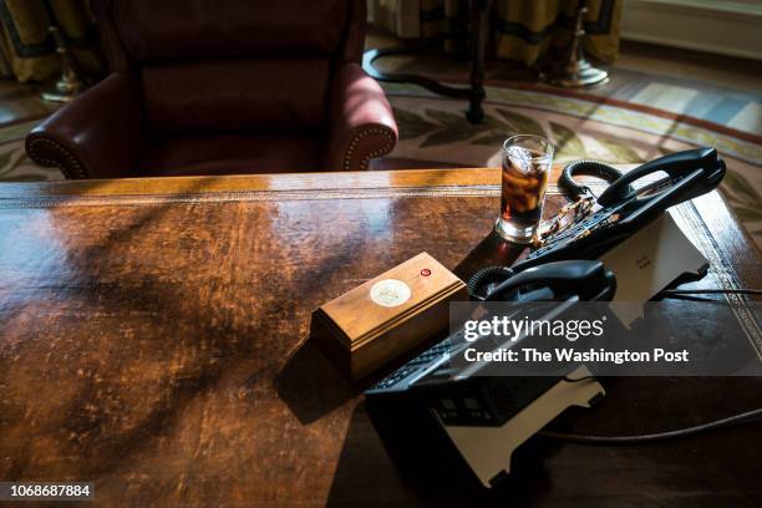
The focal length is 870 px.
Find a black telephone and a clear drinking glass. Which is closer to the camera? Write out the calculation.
Black telephone: at (479, 395), depth ≈ 76.4 cm
Clear drinking glass: at (523, 186), depth ≈ 99.1 cm
Compare the depths: 76.4 < 99.1
Closer: black telephone
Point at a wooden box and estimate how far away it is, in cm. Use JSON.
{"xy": [386, 315], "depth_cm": 87.1}
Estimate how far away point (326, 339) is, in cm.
87.7
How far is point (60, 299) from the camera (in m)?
0.96
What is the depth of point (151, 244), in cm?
103.7
